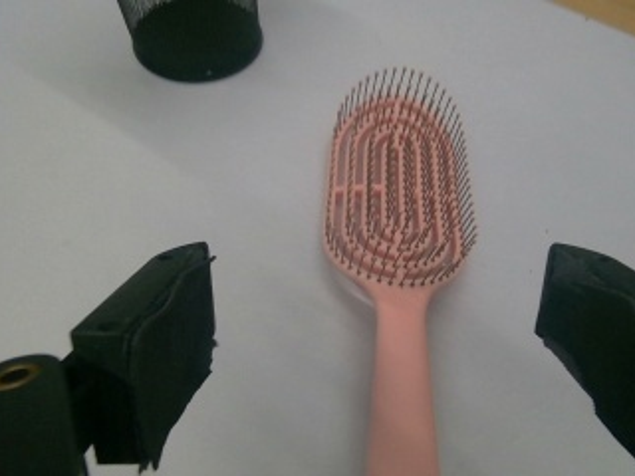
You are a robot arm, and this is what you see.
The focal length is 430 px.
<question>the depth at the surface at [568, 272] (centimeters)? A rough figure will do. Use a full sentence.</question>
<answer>The surface at [568, 272] sits 8 cm from the camera.</answer>
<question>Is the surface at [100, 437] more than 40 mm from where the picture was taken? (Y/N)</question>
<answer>Y</answer>
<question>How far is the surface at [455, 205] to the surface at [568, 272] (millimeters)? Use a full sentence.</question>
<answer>The Euclidean distance from the surface at [455, 205] to the surface at [568, 272] measures 141 mm.</answer>
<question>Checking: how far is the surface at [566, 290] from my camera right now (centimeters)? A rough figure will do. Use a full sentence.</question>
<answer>The surface at [566, 290] has a depth from the camera of 8 cm.</answer>
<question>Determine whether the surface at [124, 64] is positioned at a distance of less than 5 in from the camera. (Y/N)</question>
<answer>N</answer>
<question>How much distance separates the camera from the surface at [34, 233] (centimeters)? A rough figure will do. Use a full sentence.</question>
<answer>The surface at [34, 233] is at a depth of 22 cm.</answer>
